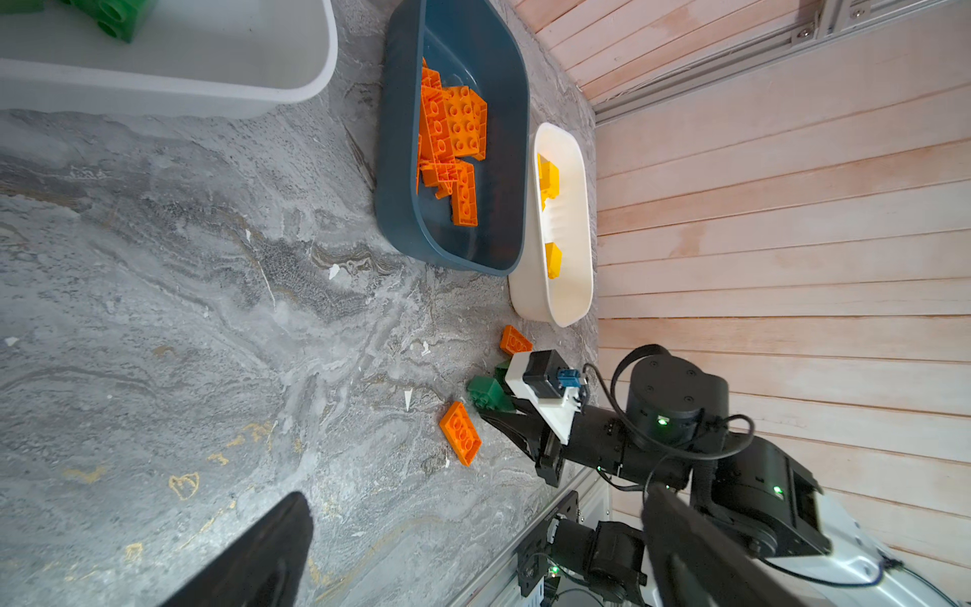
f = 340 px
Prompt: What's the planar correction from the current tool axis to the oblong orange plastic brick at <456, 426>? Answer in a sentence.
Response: It's 1.7 cm to the left and 18.2 cm down in the gripper's frame.

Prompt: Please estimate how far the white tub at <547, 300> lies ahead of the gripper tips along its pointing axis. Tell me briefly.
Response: Roughly 32.3 cm.

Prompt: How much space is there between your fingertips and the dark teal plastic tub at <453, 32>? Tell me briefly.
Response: 41.4 cm away.

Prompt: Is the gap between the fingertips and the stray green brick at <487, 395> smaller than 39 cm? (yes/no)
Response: yes

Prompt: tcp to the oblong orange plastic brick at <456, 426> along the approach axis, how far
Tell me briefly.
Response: It's 22.0 cm.

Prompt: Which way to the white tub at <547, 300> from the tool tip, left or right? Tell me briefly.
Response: Right, judging by the image.

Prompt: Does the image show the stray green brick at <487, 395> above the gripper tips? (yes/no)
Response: Yes.

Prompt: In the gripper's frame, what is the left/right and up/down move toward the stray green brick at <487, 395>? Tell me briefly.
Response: Go 1.7 cm to the right and 16.1 cm down.

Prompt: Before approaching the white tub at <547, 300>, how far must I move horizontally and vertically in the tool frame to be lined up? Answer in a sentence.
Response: It's 9.5 cm to the right and 8.9 cm down in the gripper's frame.

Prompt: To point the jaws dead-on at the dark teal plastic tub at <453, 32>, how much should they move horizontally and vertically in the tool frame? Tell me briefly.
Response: You'd move 1.7 cm to the left and 17.3 cm up.

